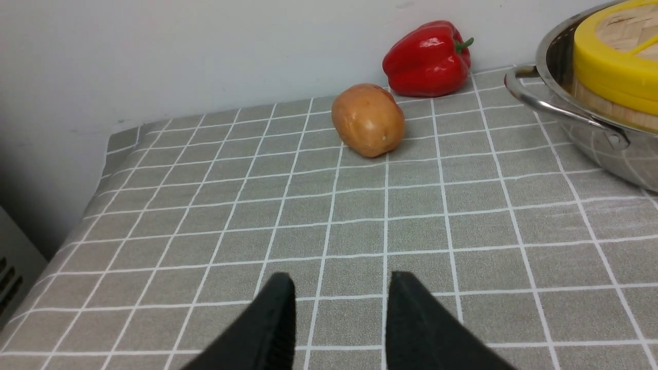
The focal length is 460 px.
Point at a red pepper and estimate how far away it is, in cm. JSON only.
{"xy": [425, 65], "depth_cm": 47.5}
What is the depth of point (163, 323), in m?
0.329
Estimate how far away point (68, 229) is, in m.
0.748
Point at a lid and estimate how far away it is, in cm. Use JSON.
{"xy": [615, 37], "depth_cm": 35.0}
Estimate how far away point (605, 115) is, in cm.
30.3
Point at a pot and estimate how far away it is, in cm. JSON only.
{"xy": [618, 145], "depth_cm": 31.0}
